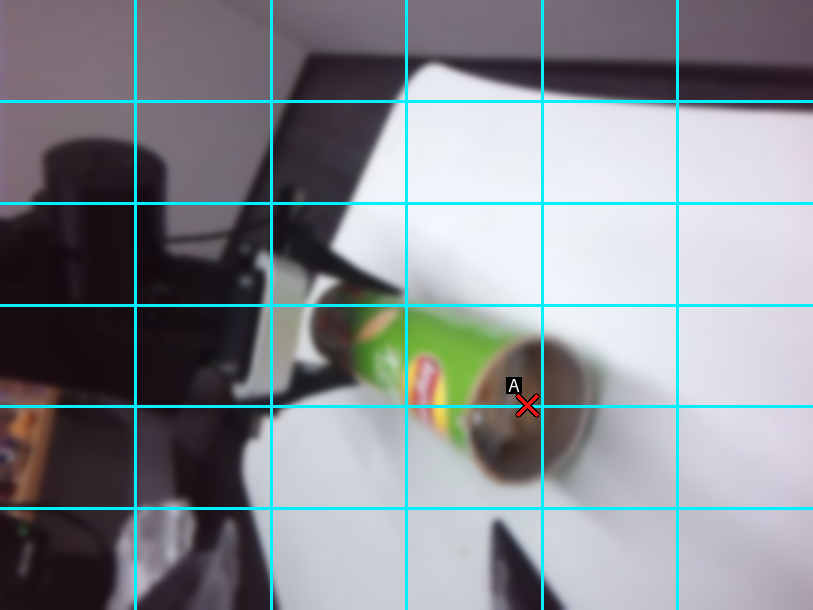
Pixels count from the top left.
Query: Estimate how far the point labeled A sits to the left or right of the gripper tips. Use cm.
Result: 6.1 centimetres to the right
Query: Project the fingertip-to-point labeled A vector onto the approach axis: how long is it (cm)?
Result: 15.4 centimetres
